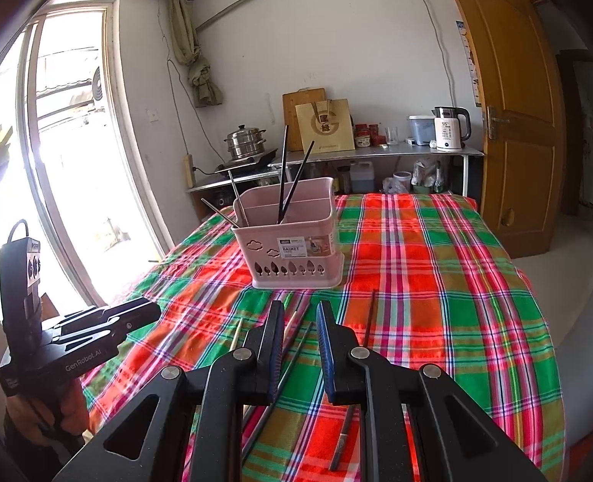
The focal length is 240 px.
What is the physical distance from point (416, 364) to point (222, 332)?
255mm

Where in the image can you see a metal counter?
(376,151)

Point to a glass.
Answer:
(392, 135)

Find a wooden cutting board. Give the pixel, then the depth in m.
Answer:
(299, 99), 1.431 m

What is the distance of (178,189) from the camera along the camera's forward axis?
1434mm

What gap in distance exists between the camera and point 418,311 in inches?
10.20

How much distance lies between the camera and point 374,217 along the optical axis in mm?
517

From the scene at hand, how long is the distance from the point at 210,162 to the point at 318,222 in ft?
5.505

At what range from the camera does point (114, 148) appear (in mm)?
1093

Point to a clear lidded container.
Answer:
(421, 128)

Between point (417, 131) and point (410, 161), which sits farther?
point (410, 161)

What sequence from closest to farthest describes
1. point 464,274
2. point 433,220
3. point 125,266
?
point 464,274 < point 433,220 < point 125,266

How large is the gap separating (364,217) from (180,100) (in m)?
1.598

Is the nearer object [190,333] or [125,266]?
[190,333]

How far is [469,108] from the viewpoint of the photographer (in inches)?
43.29

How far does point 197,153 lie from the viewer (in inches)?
61.22

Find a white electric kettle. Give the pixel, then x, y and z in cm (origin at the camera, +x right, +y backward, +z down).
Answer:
[449, 130], at (76.1, -90.2, -56.1)

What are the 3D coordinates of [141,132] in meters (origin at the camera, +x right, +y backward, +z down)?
(-0.956, -1.105, -0.680)

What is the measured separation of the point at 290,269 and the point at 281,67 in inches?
64.82

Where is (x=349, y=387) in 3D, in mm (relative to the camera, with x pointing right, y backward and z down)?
(17, -62, 46)

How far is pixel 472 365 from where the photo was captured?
0.561 feet

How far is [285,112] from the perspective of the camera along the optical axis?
1.505m

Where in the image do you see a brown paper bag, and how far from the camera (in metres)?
[325, 124], 1.261 metres
